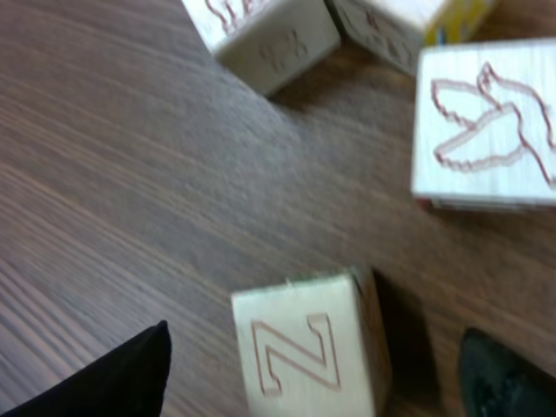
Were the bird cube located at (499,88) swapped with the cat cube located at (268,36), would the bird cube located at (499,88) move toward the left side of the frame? yes
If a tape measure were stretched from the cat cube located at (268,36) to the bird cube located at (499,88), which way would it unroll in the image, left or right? right
